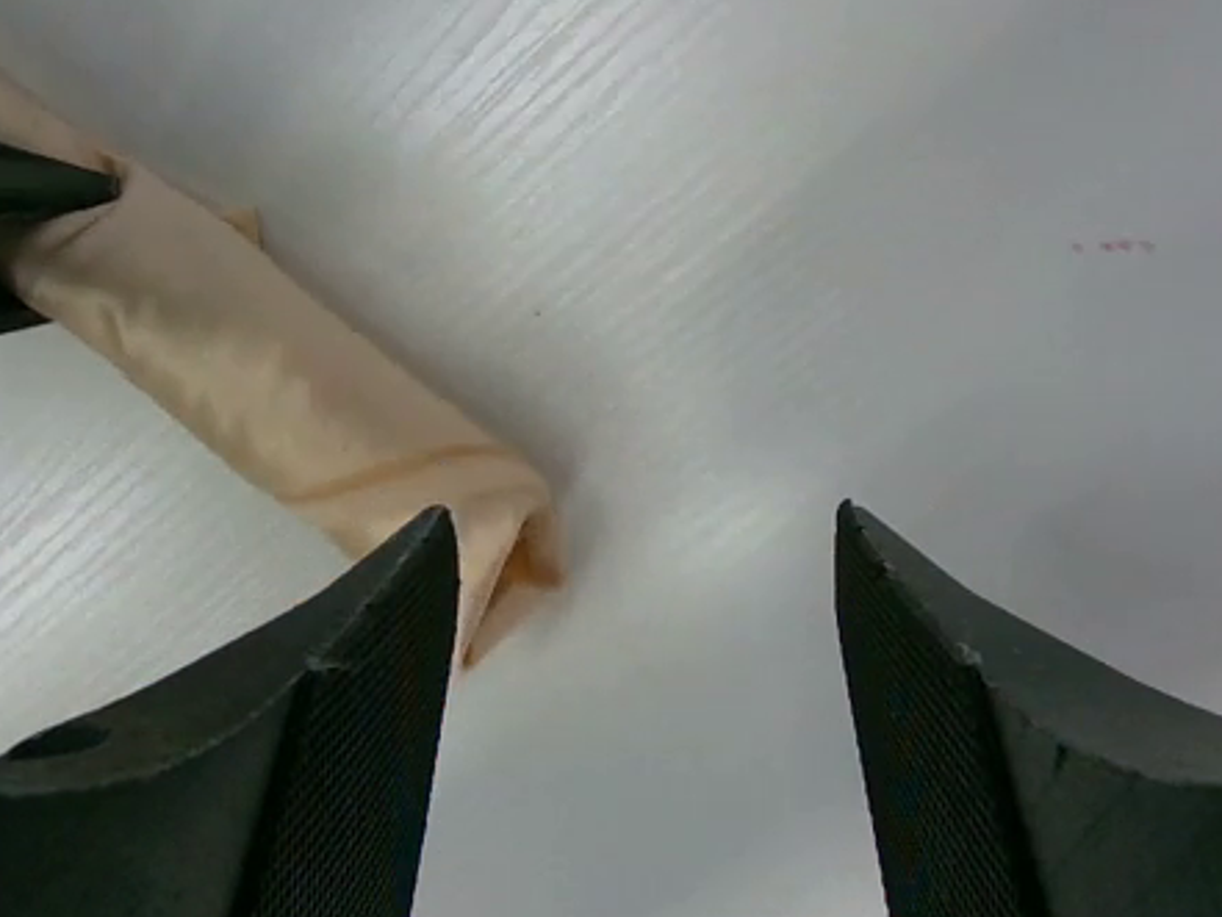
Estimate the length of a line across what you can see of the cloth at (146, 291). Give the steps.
True size ≈ 4.0 cm
Endpoints: (100, 350), (211, 211)
Apparent size = √((211 − 100)² + (350 − 211)²) = 178 px
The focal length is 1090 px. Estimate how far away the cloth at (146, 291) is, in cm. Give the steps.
Depth = focal length × true size ÷ apparent size = 1090 × 4.0 ÷ 178 = 24.5 cm
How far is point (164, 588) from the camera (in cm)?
27.6
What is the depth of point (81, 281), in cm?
24.0
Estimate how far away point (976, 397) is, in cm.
21.1
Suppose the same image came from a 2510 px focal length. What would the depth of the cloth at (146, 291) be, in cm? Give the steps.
Depth = focal length × true size ÷ apparent size = 2510 × 4.0 ÷ 178 = 56.4 cm
